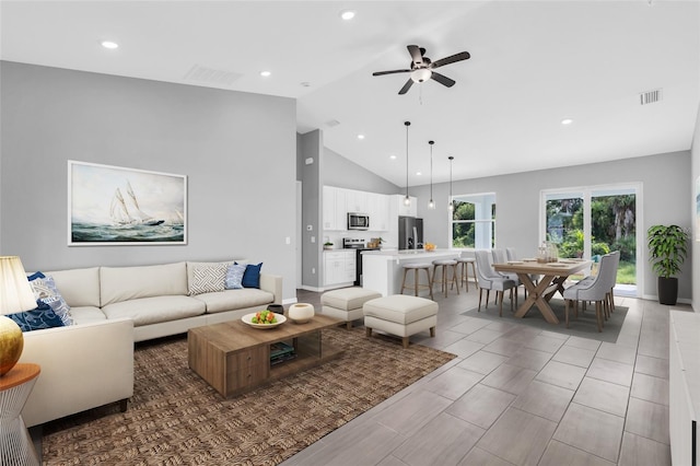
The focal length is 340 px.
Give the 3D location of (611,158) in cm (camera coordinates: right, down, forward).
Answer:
(490, -140, 636)

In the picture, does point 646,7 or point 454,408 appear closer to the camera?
point 454,408

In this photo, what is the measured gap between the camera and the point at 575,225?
22.7ft

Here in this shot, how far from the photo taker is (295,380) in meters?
2.73

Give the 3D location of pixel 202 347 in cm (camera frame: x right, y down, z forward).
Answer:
(-116, 90, 268)

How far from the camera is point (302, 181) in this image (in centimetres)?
718

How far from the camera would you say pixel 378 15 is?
3381mm

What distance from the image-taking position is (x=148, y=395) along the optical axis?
8.16 feet

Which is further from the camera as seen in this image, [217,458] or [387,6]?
[387,6]

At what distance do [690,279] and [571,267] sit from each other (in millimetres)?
2921

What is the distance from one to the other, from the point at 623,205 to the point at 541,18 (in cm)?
467

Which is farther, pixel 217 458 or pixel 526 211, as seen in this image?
pixel 526 211

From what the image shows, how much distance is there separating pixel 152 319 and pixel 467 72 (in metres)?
4.77

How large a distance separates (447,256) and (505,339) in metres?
3.13

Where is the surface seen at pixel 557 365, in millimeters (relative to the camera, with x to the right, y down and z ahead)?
(1864, 1195, 3053)

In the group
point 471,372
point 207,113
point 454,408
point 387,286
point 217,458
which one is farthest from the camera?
point 387,286

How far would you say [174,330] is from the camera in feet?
11.9

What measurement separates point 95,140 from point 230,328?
2.89m

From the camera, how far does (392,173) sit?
8.73 m

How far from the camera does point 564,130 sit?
553 centimetres

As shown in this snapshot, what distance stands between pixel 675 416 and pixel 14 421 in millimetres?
3086

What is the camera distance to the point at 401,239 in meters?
8.72

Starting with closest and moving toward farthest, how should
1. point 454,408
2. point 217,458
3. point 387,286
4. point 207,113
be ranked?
point 217,458 → point 454,408 → point 207,113 → point 387,286
